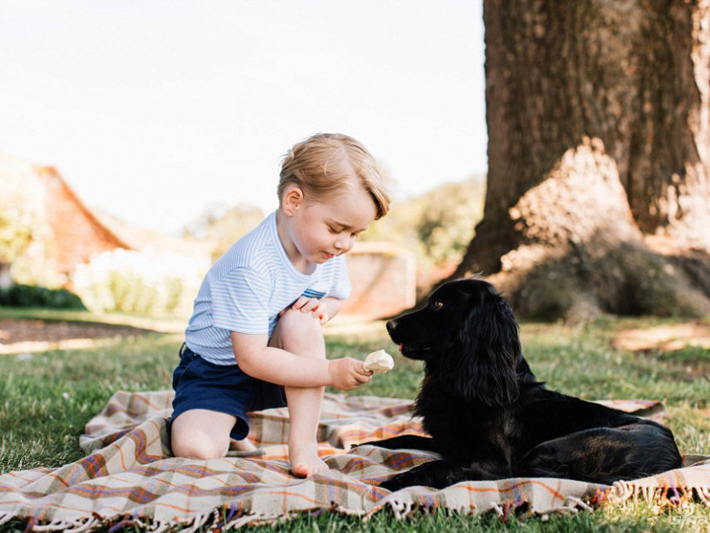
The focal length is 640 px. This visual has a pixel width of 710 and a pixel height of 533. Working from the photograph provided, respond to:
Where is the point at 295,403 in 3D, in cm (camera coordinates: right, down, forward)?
(-23, 53, 249)

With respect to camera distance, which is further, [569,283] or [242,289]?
[569,283]

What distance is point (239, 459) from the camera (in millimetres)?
2384

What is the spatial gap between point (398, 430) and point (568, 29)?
5.02 metres

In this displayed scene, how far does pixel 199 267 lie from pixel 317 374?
55.4 ft

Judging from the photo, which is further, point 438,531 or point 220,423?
point 220,423

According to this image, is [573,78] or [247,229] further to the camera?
[247,229]

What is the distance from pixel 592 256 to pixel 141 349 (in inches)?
174

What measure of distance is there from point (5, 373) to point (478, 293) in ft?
10.7

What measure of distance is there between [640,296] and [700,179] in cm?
167

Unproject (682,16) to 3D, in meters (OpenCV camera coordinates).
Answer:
(3.33, -2.54, 6.43)

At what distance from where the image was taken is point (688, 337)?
5.32 metres

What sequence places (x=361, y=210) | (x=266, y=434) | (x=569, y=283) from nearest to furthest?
1. (x=361, y=210)
2. (x=266, y=434)
3. (x=569, y=283)

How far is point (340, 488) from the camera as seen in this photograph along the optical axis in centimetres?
196

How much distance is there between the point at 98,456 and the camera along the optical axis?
89.9 inches

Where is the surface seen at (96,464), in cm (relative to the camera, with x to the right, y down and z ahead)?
(-90, 69, 225)

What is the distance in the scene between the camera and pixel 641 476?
6.88ft

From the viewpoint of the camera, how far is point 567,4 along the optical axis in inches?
251

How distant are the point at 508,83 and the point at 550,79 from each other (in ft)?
1.44

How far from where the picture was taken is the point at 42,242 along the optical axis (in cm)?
1747

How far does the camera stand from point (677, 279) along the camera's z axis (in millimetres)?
6146

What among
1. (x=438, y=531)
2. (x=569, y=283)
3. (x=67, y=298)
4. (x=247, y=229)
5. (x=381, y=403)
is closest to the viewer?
(x=438, y=531)

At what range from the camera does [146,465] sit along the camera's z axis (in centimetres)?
227
